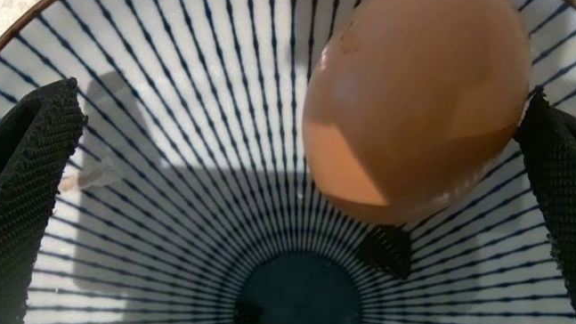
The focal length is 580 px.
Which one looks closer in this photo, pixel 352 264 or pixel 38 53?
pixel 38 53

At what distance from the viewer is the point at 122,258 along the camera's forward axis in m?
0.136

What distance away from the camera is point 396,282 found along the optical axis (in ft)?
0.474

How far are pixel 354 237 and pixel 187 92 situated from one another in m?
0.055

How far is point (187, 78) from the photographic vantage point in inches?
5.38

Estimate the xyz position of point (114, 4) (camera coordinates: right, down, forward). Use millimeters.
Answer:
(-38, -35, 122)

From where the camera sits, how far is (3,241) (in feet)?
0.279

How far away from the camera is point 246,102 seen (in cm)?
14.1

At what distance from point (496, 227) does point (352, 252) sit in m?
0.037

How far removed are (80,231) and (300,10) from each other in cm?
7.5

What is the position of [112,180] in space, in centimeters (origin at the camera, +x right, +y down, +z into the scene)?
(-4.2, 0.4, 13.6)

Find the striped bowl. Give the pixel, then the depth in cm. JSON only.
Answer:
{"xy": [172, 48], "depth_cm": 13.3}

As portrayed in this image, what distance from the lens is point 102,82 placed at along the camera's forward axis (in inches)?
5.16

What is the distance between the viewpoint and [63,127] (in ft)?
0.370

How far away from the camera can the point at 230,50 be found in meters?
0.139

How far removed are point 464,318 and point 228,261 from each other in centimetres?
6.0

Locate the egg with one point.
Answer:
[417,93]
